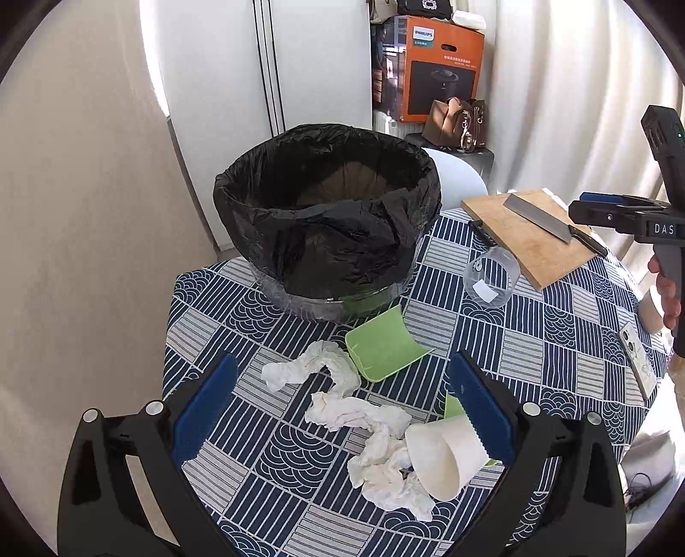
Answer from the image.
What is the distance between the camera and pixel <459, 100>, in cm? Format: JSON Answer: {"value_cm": 79.1}
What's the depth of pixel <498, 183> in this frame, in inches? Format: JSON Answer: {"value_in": 42.2}
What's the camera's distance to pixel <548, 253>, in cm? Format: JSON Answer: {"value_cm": 39.2}
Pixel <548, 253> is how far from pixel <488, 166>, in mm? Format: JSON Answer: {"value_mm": 843}
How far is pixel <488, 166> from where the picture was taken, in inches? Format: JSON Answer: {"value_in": 40.2}
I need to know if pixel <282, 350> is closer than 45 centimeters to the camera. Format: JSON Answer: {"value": true}
